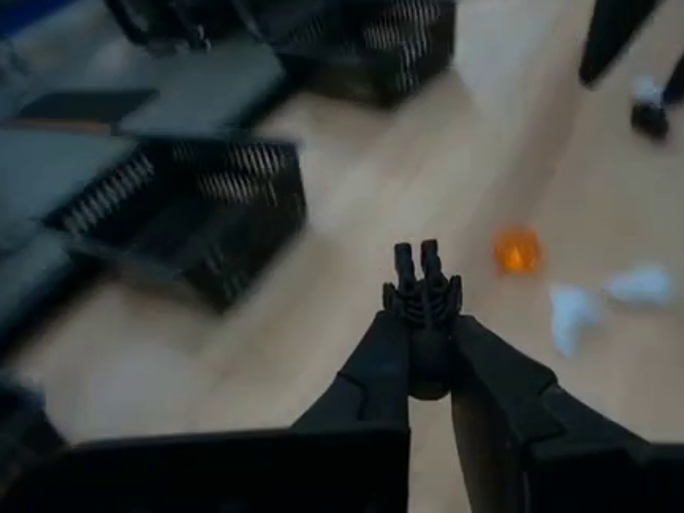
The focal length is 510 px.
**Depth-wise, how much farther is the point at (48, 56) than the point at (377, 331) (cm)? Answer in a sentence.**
Relative to the point at (377, 331), the point at (48, 56) is further back by 493.5 centimetres.

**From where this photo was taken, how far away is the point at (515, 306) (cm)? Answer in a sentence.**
The point at (515, 306) sits 23.2 centimetres from the camera.

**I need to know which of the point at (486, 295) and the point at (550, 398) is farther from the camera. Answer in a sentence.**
As for the point at (486, 295) and the point at (550, 398), the farther away is the point at (486, 295).

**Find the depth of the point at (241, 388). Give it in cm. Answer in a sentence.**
In camera coordinates, the point at (241, 388) has a depth of 25.9 centimetres.

